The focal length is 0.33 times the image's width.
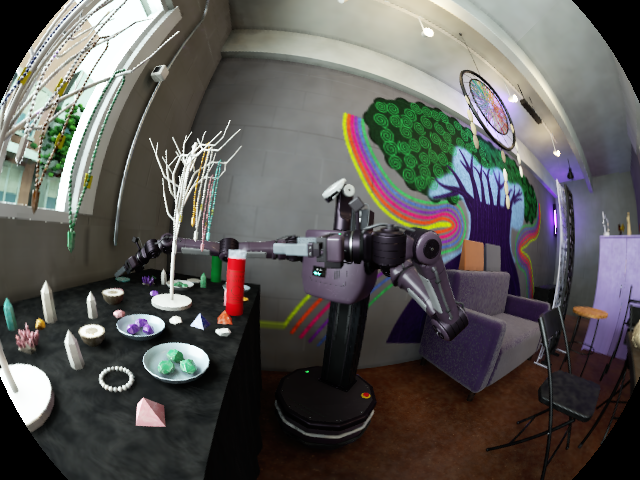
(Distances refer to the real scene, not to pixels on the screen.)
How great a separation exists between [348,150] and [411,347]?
177.1 centimetres

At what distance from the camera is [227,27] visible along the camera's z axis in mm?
1053

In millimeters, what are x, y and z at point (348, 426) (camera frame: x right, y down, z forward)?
(122, 797, 641)

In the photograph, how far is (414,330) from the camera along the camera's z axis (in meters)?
1.609

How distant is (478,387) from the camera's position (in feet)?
2.777

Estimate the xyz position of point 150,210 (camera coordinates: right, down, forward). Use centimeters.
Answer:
(-100.4, -17.5, 95.0)

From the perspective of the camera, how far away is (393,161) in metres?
1.564

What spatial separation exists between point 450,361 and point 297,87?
245.2 centimetres

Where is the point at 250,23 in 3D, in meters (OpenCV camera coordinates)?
(-0.641, -1.996, 1.109)

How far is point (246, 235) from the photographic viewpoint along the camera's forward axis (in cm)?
133.9

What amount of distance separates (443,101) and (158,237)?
2.825m

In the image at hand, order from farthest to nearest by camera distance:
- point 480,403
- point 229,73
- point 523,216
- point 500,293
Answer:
point 523,216, point 500,293, point 229,73, point 480,403

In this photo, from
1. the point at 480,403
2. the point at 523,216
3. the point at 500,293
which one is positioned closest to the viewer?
the point at 480,403

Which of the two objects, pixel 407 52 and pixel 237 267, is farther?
pixel 407 52

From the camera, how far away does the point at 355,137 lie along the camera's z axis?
4.915 feet

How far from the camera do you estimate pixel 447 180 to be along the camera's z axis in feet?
5.543

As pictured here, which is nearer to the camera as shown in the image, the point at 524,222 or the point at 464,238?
the point at 464,238

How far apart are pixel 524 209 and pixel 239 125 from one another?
3.794 metres

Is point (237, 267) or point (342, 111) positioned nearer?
point (237, 267)

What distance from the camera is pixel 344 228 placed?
0.823 meters

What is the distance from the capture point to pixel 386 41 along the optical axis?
1.266 metres

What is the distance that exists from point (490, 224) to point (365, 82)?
79.41 inches

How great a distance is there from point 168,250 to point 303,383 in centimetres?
92.9
